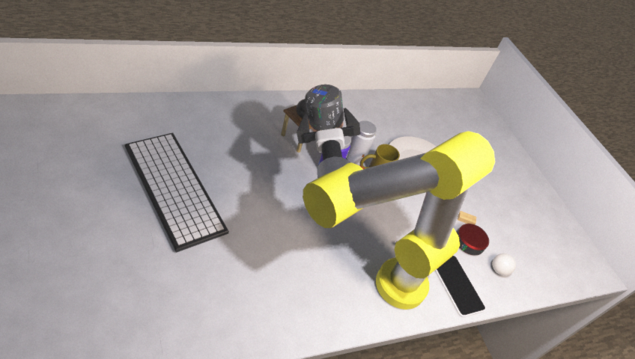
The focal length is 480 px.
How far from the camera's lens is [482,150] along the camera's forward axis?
2.813 ft

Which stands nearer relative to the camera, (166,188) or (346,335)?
(346,335)

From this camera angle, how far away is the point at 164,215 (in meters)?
1.13

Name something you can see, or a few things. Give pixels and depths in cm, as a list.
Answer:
- jar [362,142]: 132.8 cm
- block [466,218]: 133.3 cm
- can [472,239]: 125.7 cm

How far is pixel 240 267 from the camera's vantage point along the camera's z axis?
110.0cm

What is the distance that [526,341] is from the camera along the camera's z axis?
5.514 ft

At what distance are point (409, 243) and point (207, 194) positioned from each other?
20.56 inches

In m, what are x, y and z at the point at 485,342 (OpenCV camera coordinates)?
(0.664, 0.643, 1.890)

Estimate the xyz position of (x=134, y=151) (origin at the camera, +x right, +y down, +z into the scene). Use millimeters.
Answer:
(-473, -73, 1237)

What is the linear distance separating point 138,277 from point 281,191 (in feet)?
1.38

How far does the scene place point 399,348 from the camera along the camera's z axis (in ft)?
5.91

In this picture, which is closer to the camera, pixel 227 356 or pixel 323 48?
pixel 227 356

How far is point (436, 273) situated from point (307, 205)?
454 mm

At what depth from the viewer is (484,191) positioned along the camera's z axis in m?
1.44

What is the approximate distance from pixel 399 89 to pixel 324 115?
2.310 feet

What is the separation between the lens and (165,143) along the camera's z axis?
4.187ft

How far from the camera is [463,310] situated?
3.742ft

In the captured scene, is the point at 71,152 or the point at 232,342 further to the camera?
the point at 71,152
